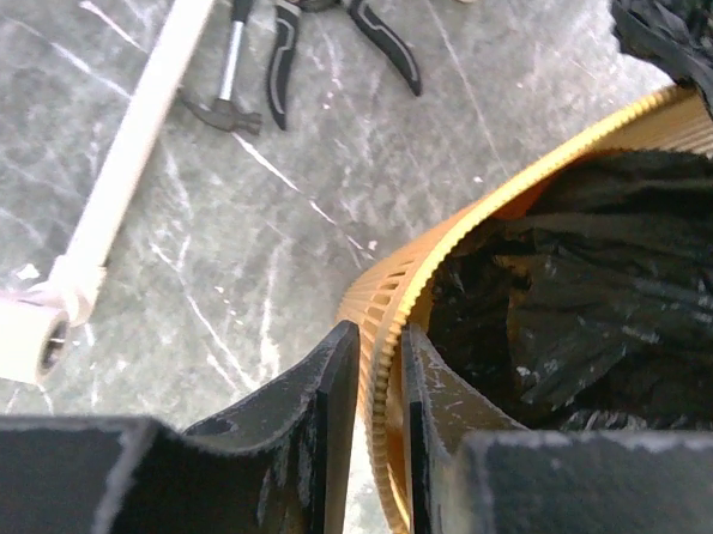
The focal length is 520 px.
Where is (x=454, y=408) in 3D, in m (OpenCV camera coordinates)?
(0.016, 0.023, 0.083)

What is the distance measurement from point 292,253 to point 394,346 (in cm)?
30.1

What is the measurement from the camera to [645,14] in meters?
0.151

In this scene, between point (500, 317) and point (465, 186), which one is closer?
point (500, 317)

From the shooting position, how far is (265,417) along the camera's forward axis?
81mm

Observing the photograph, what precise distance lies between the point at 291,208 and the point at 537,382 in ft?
0.985

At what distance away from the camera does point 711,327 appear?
147 millimetres

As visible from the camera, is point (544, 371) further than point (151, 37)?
No

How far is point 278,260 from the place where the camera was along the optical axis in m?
0.429

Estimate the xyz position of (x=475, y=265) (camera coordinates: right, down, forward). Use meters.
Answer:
(0.045, -0.001, 0.190)

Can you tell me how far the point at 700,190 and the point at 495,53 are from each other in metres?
0.349

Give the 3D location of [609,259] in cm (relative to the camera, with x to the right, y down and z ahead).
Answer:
(8.5, -0.3, 16.7)

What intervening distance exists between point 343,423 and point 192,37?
37.5 cm

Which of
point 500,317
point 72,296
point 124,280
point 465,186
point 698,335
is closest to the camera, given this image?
point 698,335

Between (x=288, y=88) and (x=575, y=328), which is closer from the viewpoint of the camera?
(x=575, y=328)

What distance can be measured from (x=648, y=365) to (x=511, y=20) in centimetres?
40.1

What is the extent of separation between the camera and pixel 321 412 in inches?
3.46

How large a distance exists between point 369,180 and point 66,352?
27.0 cm

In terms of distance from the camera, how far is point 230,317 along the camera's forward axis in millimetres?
423

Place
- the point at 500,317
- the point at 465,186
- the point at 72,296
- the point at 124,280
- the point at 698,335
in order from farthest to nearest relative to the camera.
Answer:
the point at 465,186 → the point at 124,280 → the point at 72,296 → the point at 500,317 → the point at 698,335

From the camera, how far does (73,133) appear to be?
0.407 meters

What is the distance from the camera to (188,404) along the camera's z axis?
0.417m

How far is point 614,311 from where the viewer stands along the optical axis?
0.162 metres
